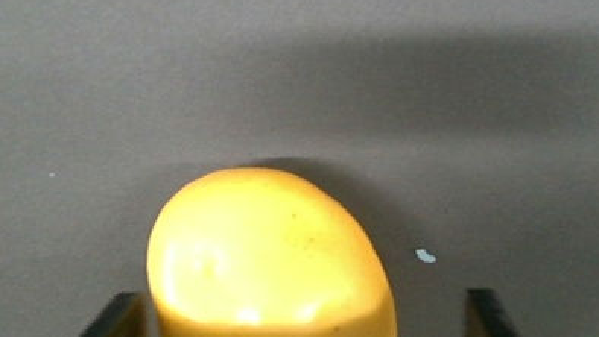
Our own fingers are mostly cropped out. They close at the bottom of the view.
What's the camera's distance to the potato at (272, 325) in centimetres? ~13.2cm
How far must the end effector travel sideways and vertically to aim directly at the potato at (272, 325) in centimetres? 0.6cm to the left, 1.7cm up
